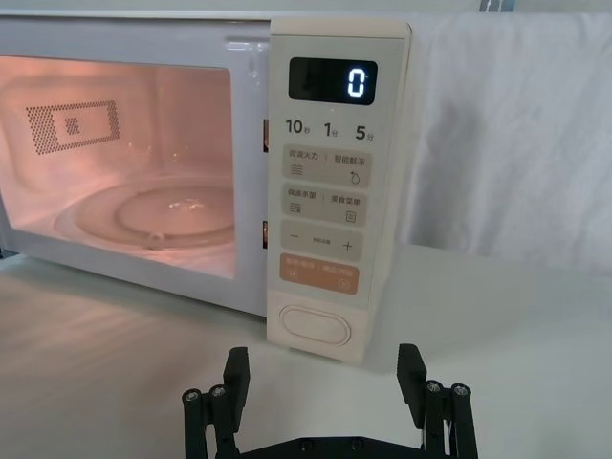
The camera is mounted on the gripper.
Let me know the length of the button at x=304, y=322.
56 millimetres

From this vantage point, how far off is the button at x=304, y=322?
293 millimetres

